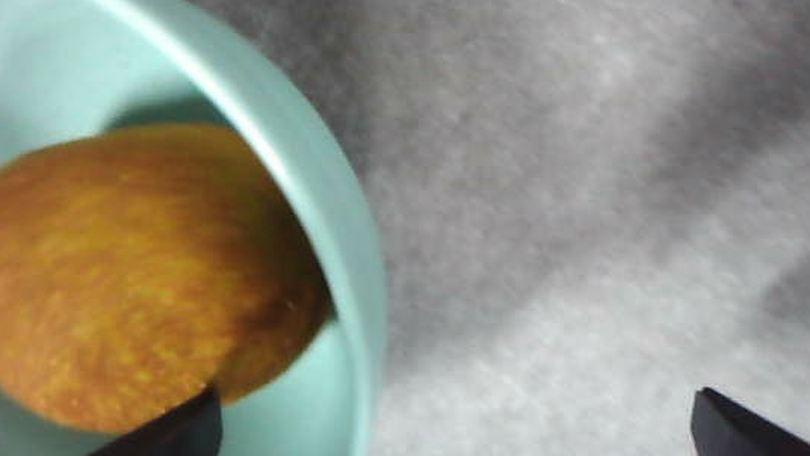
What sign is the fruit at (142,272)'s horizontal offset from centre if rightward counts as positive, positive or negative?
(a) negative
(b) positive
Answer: a
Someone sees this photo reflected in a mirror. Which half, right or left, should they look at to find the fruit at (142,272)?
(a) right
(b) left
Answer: a
